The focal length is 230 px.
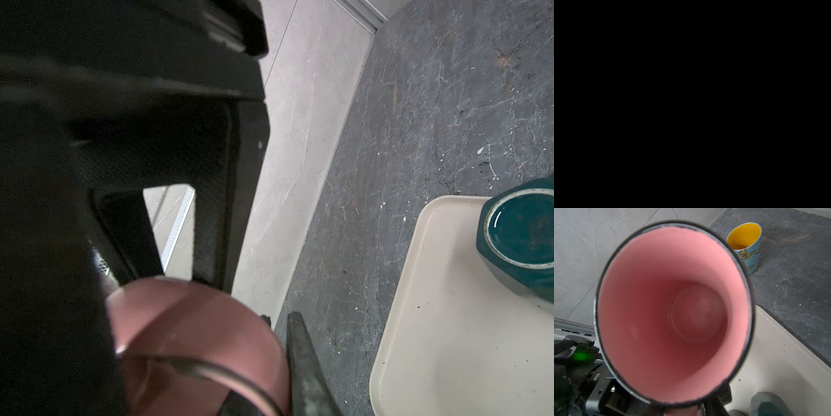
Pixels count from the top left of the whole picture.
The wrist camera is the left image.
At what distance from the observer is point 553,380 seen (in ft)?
0.608

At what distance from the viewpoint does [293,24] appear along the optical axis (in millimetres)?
577

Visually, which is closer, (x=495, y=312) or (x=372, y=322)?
(x=495, y=312)

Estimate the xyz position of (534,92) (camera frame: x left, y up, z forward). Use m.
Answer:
(-0.291, 0.121, 0.252)

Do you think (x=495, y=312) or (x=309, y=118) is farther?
(x=309, y=118)

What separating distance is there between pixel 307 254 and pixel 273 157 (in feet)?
0.785

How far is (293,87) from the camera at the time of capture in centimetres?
59.1

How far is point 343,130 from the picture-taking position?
599 mm

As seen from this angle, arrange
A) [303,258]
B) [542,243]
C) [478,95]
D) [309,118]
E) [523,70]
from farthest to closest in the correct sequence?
[309,118] > [303,258] > [478,95] > [523,70] > [542,243]

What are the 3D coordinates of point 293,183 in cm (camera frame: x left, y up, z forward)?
(-4.3, 6.2, 61.0)

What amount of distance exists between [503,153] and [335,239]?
29.3 cm

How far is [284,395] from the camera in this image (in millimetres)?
63

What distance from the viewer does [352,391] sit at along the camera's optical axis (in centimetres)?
34.3

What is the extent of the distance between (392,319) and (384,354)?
0.044m

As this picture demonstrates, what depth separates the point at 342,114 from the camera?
643mm

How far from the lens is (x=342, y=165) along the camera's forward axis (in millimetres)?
554

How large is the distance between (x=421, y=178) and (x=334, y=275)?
0.225m

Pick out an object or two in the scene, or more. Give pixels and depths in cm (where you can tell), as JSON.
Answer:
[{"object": "glossy pink ceramic mug", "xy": [200, 335]}, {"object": "dark teal faceted ceramic mug", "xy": [541, 237], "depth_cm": 13.5}, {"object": "cream plastic tray", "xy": [452, 343], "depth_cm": 25.1}, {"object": "dark grey marbled tabletop", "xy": [434, 107], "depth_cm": 36.8}]
